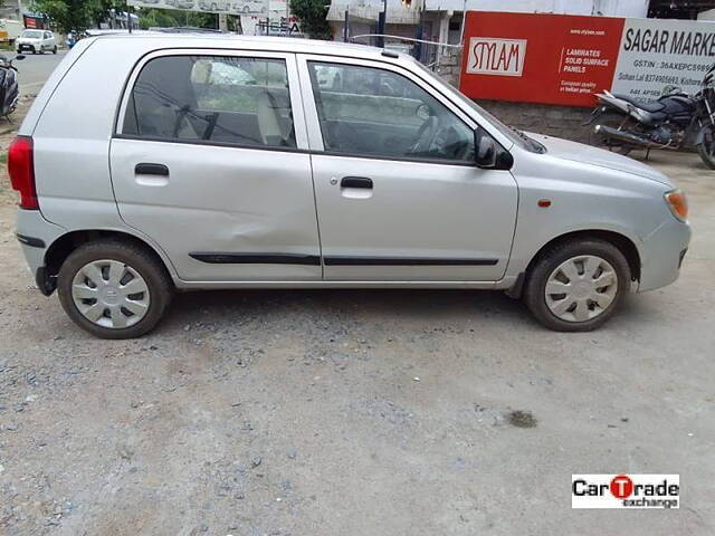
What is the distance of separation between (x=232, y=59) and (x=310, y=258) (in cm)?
126

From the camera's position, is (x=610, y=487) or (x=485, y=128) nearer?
(x=610, y=487)

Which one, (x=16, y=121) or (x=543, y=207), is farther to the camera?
(x=16, y=121)

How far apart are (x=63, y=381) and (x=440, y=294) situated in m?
2.59

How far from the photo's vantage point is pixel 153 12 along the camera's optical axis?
203 ft

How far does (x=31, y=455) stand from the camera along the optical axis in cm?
265

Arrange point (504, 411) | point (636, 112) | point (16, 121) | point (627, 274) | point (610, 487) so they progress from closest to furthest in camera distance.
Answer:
1. point (610, 487)
2. point (504, 411)
3. point (627, 274)
4. point (636, 112)
5. point (16, 121)

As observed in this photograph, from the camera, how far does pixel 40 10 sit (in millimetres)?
25969

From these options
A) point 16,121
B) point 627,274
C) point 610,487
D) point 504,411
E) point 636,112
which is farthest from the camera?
point 16,121

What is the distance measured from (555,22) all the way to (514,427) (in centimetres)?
836

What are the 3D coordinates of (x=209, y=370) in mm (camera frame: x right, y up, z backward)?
(-855, -591, -3346)

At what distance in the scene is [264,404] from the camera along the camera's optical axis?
3041 millimetres

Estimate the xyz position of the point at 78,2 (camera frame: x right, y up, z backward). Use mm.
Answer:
(-11111, 10577, -23078)

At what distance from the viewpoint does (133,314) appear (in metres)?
3.59

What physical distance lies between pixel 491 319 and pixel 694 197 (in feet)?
16.3

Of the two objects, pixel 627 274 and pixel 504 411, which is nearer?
pixel 504 411

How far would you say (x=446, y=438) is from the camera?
2.82 meters

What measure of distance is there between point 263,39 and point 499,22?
7.24 m

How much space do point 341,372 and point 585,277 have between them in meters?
1.71

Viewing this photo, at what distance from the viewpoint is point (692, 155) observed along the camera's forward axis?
1006 cm

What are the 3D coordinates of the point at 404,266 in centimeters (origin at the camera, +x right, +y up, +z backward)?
(30, 1, -364)

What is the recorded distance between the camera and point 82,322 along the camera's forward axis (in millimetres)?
3590

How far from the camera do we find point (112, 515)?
7.65 ft
